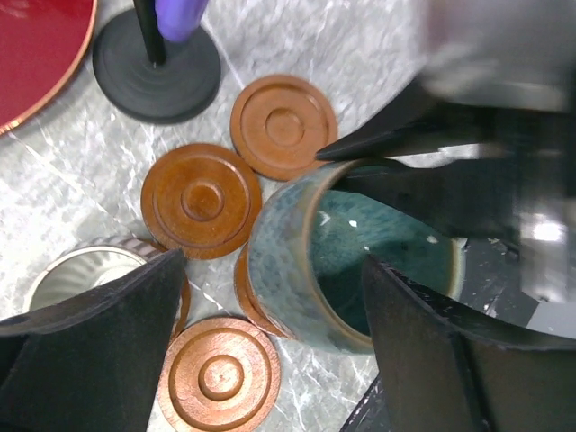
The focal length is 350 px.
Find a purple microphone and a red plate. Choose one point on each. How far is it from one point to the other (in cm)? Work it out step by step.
Purple microphone: pixel (178, 15), depth: about 23.0 cm
Red plate: pixel (45, 33), depth: about 31.3 cm
Offset in the image plane: about 14.9 cm
Depth offset = 31.3 - 23.0 = 8.3 cm
Distance = sqrt(offset in the image plane^2 + depth offset^2) = sqrt(14.9^2 + 8.3^2) = 17.1 cm
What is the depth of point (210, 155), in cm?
33.0
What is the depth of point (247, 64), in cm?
35.9
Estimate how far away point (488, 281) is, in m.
0.397
